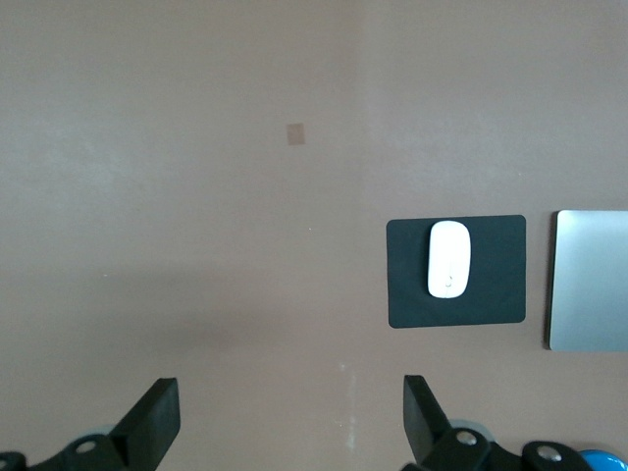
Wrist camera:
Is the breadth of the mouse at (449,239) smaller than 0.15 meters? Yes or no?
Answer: yes
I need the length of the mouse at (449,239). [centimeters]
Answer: 11.2 centimeters
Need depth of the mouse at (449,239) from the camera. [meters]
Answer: 0.547 meters
